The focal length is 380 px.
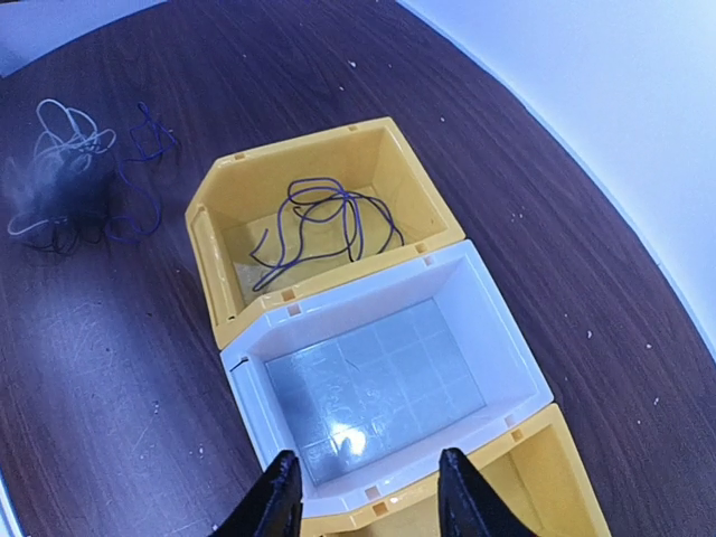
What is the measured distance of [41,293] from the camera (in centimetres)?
26.5

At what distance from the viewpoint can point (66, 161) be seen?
32.6cm

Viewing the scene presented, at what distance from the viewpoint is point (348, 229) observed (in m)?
0.327

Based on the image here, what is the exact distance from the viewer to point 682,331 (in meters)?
0.330

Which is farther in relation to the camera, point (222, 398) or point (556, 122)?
point (556, 122)

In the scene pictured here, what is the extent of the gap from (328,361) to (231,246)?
4.97 inches

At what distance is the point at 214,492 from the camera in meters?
0.225

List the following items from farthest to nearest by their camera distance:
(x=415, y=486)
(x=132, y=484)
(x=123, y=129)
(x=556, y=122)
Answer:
(x=556, y=122) > (x=123, y=129) > (x=132, y=484) > (x=415, y=486)

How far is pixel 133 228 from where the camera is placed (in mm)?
305

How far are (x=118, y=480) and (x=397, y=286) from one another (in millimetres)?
258

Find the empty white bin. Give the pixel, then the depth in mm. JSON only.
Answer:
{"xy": [506, 336], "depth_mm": 224}

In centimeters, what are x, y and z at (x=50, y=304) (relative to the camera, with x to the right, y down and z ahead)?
(-28.4, 3.5, 26.3)

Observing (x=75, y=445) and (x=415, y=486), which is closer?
(x=415, y=486)

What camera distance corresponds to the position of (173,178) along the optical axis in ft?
1.093

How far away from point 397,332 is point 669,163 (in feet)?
1.194

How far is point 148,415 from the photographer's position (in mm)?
241

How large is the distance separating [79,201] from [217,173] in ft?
0.633

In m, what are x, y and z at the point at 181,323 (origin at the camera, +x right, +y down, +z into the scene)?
(-0.144, 0.046, 0.276)
